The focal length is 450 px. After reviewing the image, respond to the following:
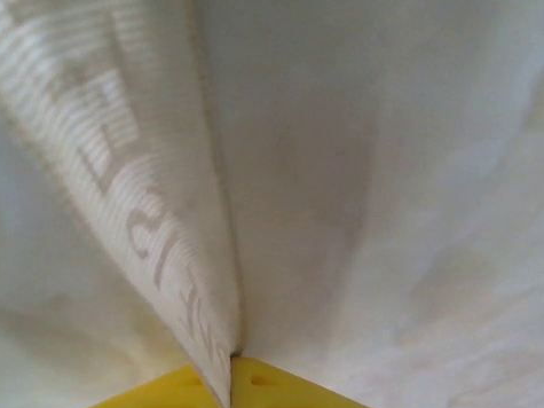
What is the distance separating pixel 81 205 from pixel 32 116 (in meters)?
0.013

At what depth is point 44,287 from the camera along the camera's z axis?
0.063 metres

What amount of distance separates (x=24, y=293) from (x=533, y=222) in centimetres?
8.3

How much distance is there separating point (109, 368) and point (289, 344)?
36mm

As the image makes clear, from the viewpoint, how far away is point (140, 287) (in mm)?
65

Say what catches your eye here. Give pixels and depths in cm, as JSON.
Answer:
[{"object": "ribbon", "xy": [143, 188], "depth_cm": 5.5}]

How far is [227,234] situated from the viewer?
0.210ft

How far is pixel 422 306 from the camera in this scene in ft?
0.302

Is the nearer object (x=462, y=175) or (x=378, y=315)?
(x=462, y=175)

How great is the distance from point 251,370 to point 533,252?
0.184 feet

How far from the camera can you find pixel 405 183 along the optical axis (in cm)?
6.6

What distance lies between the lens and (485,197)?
7.2 centimetres

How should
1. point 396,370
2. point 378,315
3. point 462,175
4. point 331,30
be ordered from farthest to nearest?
point 396,370
point 378,315
point 462,175
point 331,30

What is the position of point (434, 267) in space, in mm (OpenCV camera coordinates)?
(29, 11, 83)

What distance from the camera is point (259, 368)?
0.084m

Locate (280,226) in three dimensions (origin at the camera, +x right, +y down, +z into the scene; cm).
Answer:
(0.1, 0.3, 6.6)

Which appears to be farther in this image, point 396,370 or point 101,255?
point 396,370

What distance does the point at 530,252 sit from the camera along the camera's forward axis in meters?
0.087
